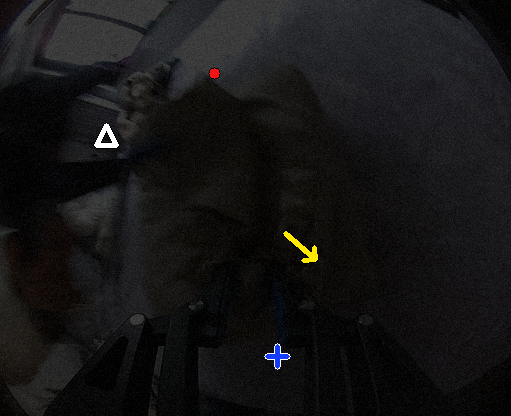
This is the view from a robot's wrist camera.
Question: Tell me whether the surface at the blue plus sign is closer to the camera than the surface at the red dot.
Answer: Yep

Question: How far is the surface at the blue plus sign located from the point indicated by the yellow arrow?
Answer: 14.9 centimetres

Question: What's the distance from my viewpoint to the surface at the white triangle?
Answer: 165.7 centimetres

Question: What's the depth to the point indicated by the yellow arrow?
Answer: 11.7 centimetres

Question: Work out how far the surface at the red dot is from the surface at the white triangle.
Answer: 202.2 centimetres

